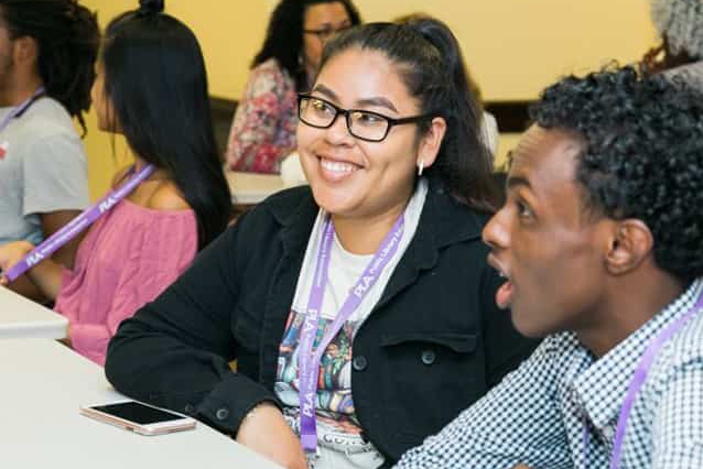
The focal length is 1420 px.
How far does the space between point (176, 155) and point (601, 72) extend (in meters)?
1.68

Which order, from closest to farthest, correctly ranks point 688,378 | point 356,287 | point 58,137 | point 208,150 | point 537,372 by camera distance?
point 688,378
point 537,372
point 356,287
point 208,150
point 58,137

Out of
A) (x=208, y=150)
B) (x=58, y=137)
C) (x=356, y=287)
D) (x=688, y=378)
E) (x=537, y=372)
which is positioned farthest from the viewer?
(x=58, y=137)

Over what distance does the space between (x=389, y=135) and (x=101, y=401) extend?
615 millimetres

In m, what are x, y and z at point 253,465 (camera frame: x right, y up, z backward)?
(-0.13, -0.30, -1.86)

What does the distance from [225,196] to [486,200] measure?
99cm

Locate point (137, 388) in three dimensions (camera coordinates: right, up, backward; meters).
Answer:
(-0.33, -0.24, -2.20)

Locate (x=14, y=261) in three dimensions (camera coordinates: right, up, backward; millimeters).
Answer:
(-811, -65, -3404)

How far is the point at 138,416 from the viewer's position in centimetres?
203

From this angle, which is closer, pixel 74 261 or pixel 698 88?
pixel 698 88

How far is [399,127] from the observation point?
2.29m

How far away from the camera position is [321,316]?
224cm

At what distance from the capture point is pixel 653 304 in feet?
5.19

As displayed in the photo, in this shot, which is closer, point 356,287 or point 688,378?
point 688,378

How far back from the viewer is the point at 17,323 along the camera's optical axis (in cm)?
265

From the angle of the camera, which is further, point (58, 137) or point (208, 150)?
point (58, 137)

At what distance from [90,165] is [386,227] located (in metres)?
5.57

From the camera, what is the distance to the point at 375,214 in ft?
7.61

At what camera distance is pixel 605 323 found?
1.60 metres

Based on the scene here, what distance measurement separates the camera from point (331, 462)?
7.27 ft

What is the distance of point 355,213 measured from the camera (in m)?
2.29

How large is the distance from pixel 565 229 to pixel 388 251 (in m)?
0.72

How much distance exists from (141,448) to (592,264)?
2.28 ft
